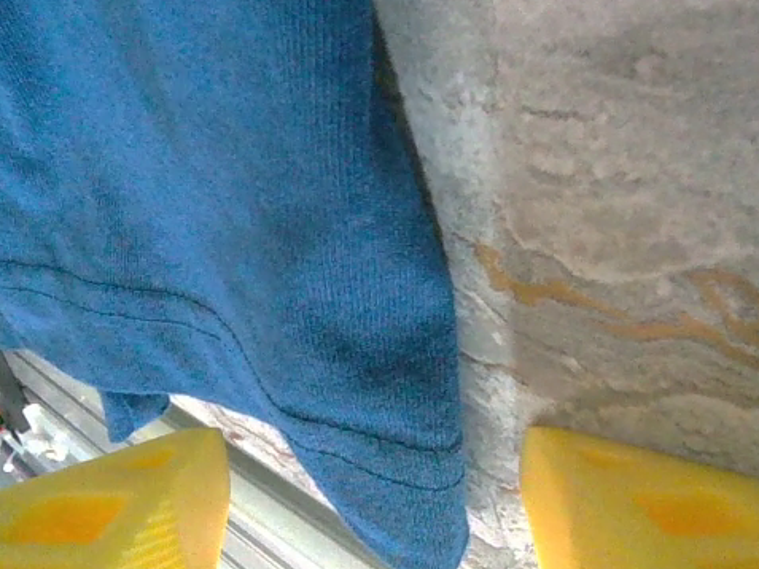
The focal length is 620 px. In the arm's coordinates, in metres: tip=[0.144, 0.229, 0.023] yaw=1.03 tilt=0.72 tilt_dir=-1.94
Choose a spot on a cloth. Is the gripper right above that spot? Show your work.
Cloth: at (116, 30)
Spot straight below the gripper: (378, 453)
Offset right in the image ~ -0.054 m
Offset up in the image ~ 0.054 m
Image right, in the arm's axes = (cos(yaw), sin(yaw)) = (cos(1.03), sin(1.03)) = (0.515, 0.857)
Image up, in the arm's axes = (-sin(yaw), cos(yaw)) = (-0.857, 0.515)
Move = offset right * image right + offset up * image up = -0.054 * (0.515, 0.857) + 0.054 * (-0.857, 0.515) = (-0.074, -0.018) m
Goal = tip + move = (0.144, 0.229) + (-0.074, -0.018) = (0.070, 0.211) m
Length of the move = sqrt((-0.074)**2 + (-0.018)**2) = 0.076 m
Lined up (within 0.02 m)? 0.076 >= 0.02, so no
